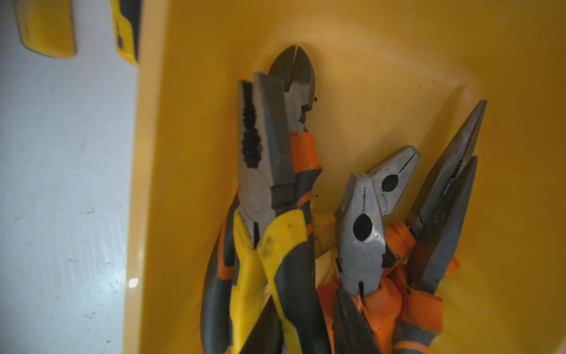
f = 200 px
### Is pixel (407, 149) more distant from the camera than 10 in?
No

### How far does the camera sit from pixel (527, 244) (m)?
It's roughly 0.097 m from the lens.

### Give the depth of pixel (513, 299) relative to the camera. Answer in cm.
Around 9.6 cm.

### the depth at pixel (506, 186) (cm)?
Around 10.5 cm.

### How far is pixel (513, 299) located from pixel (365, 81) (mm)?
My estimate is 127 mm.

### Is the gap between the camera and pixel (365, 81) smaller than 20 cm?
Yes

